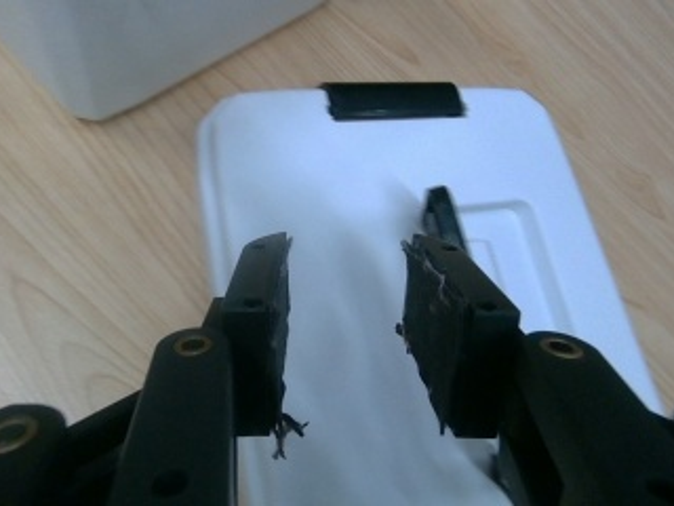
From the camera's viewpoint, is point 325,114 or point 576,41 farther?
point 576,41

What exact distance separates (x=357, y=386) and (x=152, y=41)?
15.0 cm

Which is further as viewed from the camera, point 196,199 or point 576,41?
point 576,41

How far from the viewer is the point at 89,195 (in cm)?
17.8

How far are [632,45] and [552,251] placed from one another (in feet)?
0.699

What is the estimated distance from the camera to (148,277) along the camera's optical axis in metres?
0.177

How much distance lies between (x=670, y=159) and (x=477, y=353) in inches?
12.14

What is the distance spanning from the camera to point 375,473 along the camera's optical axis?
0.558ft

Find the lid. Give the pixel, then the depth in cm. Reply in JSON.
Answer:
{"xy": [352, 159], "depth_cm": 19.2}

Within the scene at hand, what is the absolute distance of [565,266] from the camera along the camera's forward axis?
8.52 inches

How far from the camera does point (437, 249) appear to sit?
9.8 cm

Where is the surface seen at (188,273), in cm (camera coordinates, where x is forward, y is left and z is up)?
(18.3, 6.1, -0.8)

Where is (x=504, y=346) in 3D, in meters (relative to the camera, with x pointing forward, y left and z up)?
(0.077, -0.027, -0.015)

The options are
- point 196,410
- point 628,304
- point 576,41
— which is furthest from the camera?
point 576,41

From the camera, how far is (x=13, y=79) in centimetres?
18.1

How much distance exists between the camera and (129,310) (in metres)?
0.171

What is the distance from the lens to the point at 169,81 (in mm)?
195

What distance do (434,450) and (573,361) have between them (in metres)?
0.123
